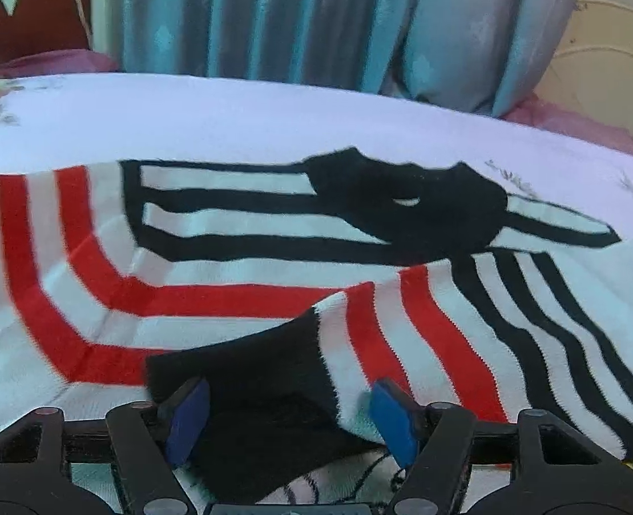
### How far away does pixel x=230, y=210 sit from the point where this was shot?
approx. 24.3 cm

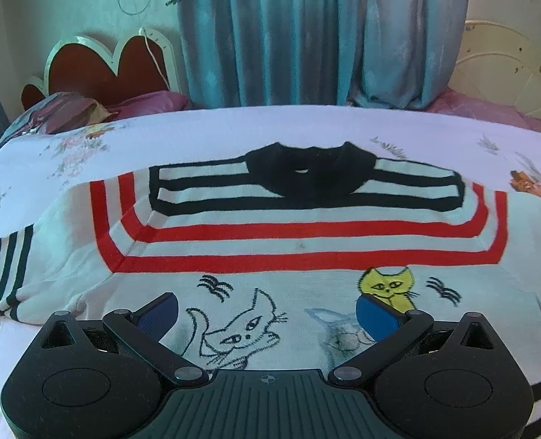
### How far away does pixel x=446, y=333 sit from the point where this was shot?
approx. 7.7 cm

